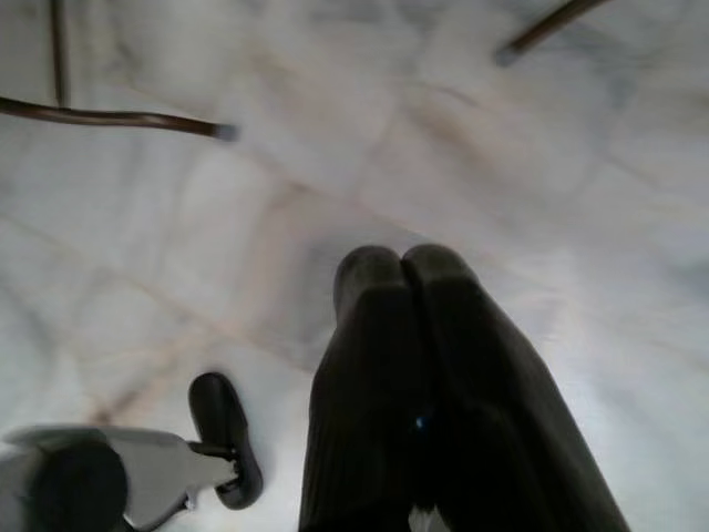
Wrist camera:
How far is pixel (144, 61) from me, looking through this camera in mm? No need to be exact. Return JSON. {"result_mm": 802}
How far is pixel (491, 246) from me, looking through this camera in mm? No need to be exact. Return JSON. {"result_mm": 613}
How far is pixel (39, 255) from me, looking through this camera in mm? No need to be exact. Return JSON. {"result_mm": 790}
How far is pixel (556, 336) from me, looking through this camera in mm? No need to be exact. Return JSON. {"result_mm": 591}
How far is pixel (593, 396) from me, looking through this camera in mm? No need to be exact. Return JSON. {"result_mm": 579}
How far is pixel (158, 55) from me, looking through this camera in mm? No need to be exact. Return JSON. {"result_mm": 800}
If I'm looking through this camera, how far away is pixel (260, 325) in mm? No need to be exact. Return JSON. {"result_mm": 657}
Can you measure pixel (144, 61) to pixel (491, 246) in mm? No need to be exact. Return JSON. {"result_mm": 684}
